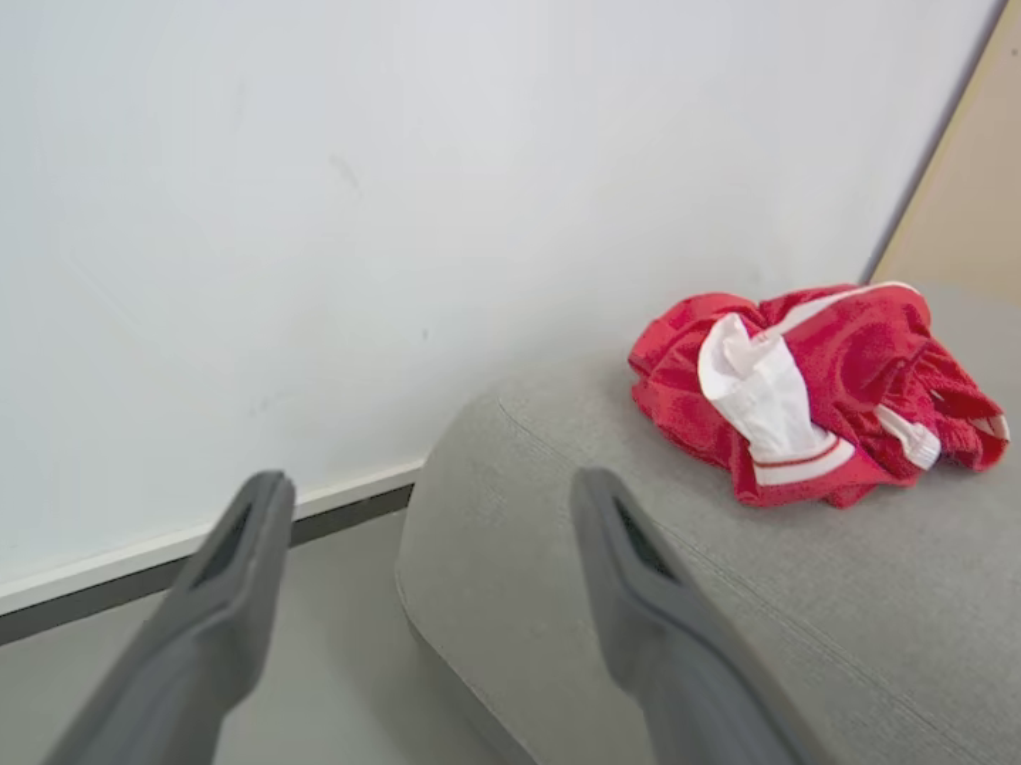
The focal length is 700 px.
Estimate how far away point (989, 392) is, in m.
0.603
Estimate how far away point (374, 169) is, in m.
0.645
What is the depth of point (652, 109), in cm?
83.2
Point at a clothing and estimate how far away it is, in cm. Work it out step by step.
Location: (804, 388)
Endpoints: (642, 409), (977, 387)
Size in pixels = √((977 − 642)² + (409 − 387)²) = 336 px
Actual size ≈ 22.3 cm
Depth = focal length × actual size ÷ size in pixels = 700 × 22.3 ÷ 336 = 46.5 cm
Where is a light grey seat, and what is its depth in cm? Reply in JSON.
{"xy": [1018, 626], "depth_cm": 37.2}
